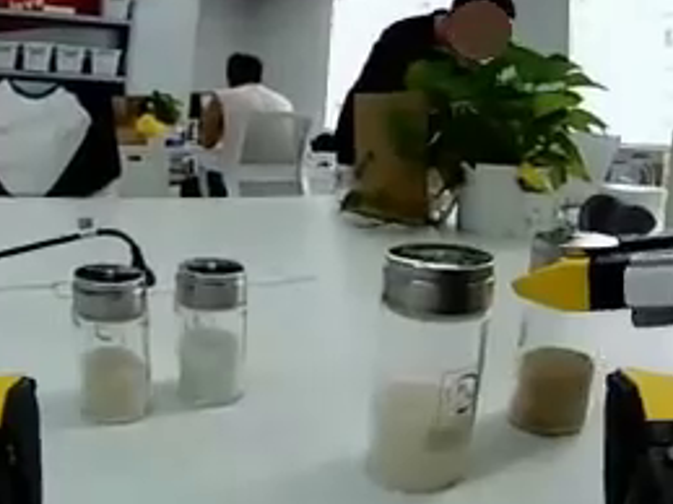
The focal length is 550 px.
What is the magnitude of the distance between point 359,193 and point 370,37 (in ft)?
10.216

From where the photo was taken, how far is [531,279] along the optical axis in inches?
11.20

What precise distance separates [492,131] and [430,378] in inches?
29.34

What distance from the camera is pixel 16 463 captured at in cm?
8.5

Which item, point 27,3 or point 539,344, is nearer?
point 539,344

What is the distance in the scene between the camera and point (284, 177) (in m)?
2.761

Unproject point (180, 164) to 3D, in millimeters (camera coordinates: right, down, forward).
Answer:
(-918, -494, 3099)

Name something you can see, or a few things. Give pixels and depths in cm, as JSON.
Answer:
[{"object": "taller jar", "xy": [432, 370], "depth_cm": 24.5}, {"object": "potted plant", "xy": [505, 120], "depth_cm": 87.1}]

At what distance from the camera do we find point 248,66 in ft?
9.271

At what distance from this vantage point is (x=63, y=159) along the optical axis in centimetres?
116.0

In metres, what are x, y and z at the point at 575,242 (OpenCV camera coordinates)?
(0.138, -0.001, 0.297)

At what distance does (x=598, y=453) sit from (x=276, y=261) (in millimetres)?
493

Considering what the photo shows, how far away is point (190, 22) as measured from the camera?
4783 millimetres

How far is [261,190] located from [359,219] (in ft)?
5.764

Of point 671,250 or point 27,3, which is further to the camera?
point 27,3

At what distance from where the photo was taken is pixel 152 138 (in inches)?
109.26

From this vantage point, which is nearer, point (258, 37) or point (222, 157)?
point (222, 157)

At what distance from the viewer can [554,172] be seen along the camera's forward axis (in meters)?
0.910
